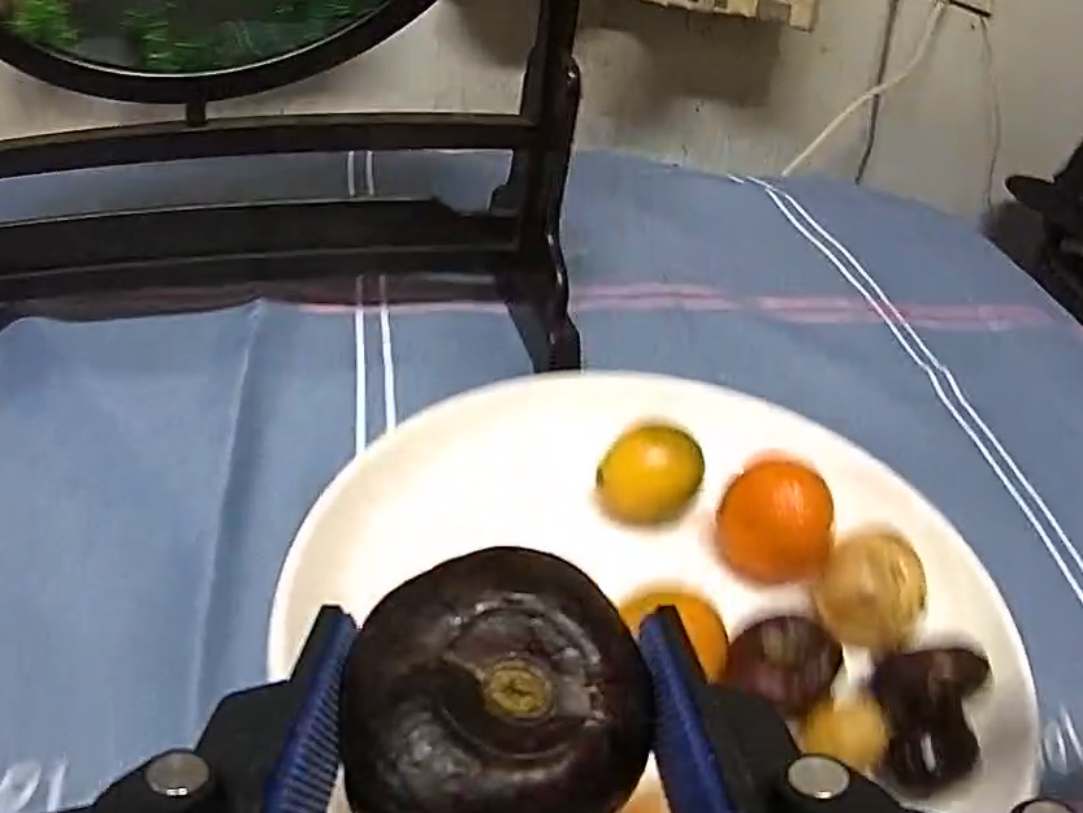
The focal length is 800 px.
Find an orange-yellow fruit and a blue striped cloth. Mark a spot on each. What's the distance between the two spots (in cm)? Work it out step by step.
Orange-yellow fruit: pixel (779, 506), depth ~ 26.9 cm
Blue striped cloth: pixel (21, 601), depth ~ 24.6 cm
Gap in the image plane ~ 27.3 cm
Depth gap = 26.9 - 24.6 = 2.3 cm
Total distance = sqrt(gap in the image plane**2 + depth gap**2) = sqrt(27.3**2 + 2.3**2) = 27.4 cm
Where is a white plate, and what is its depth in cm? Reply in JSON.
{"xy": [497, 466], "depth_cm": 30.9}
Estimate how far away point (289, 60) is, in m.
0.328
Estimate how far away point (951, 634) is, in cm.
25.8
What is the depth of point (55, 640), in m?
0.236
